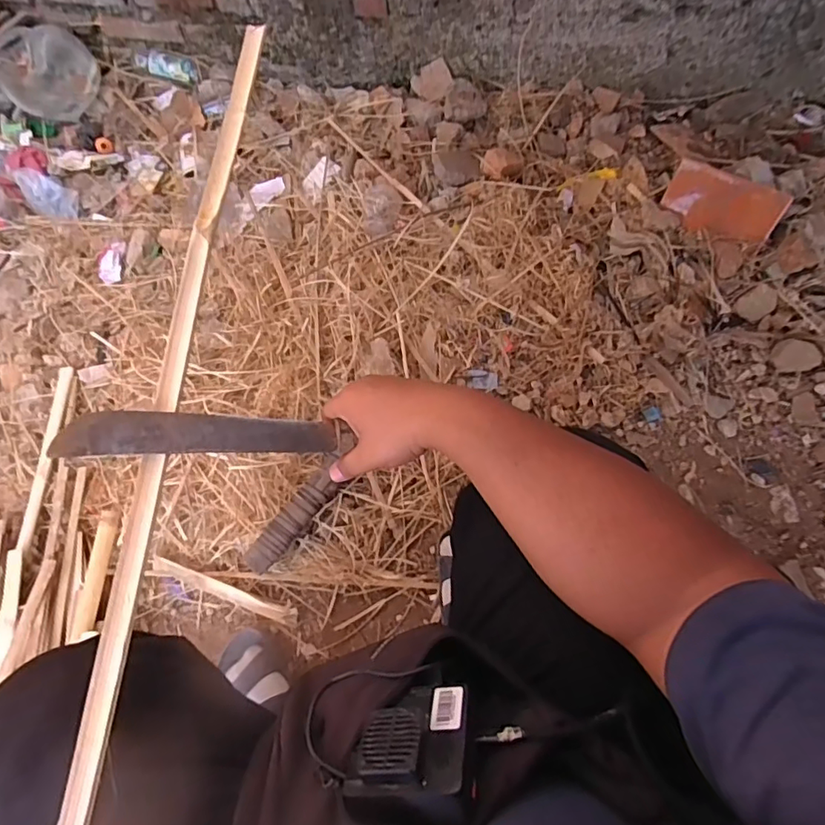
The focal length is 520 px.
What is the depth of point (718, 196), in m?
0.963
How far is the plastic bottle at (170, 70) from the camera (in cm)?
122.6
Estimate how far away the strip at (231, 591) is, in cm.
80.4
